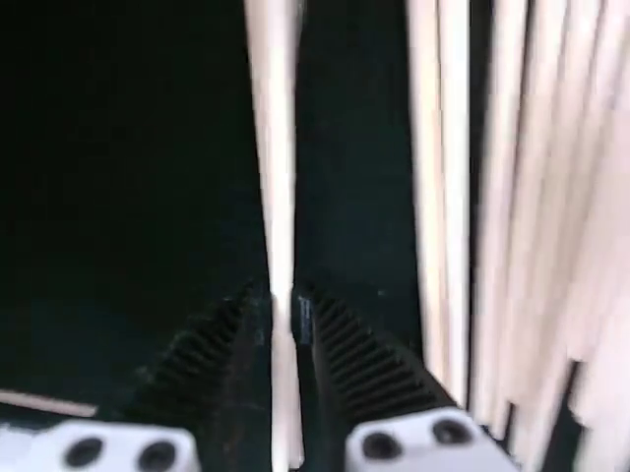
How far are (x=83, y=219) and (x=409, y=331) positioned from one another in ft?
0.329

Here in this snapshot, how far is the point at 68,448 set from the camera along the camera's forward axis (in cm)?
7.1

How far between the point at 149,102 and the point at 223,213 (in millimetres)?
33

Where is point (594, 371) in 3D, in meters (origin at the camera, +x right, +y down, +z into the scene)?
(0.090, 0.045, 0.142)

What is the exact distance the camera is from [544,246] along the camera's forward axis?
0.123 meters

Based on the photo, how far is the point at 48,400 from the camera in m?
0.154

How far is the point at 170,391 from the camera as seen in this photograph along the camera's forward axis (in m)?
0.088

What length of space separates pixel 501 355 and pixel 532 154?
6.5cm

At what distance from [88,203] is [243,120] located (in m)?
0.049

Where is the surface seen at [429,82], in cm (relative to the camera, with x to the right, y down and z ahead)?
(2.8, -3.5, 10.4)

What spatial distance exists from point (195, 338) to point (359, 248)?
0.050m

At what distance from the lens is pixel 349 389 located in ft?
0.297

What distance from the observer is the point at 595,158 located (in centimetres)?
11.1

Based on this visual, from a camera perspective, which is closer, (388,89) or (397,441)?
(397,441)

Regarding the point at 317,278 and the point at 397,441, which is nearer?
the point at 397,441

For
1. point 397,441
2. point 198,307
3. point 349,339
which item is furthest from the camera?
point 198,307

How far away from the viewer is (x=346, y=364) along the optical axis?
0.321 ft

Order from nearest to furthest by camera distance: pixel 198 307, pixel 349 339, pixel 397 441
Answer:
pixel 397 441 → pixel 349 339 → pixel 198 307

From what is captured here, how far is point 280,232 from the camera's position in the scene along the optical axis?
0.395 feet

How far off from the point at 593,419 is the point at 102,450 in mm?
155

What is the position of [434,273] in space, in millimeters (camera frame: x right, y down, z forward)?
(35, 12, 127)

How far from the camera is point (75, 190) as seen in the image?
0.118 meters
